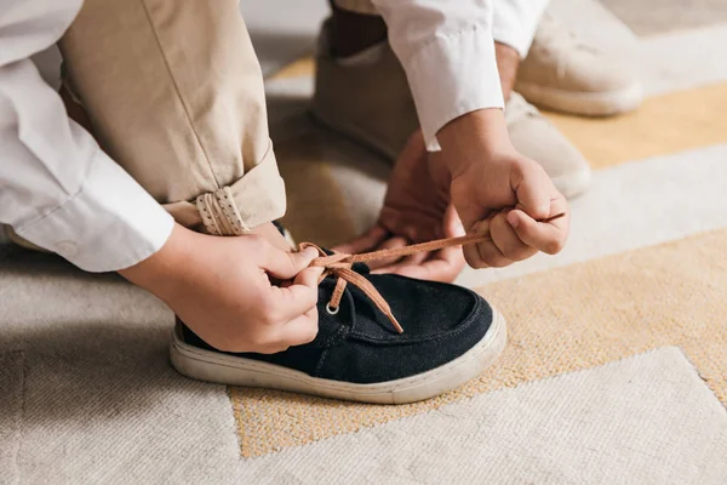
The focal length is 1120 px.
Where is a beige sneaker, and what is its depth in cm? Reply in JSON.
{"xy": [393, 114], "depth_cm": 92.4}
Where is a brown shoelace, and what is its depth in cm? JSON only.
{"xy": [364, 285], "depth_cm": 70.6}
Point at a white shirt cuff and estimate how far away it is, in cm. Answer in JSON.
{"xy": [103, 222], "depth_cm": 61.0}
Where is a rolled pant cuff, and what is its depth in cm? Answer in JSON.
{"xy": [236, 203], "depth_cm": 66.5}
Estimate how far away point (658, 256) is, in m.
0.817
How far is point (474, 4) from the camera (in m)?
0.729
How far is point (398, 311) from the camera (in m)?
0.726
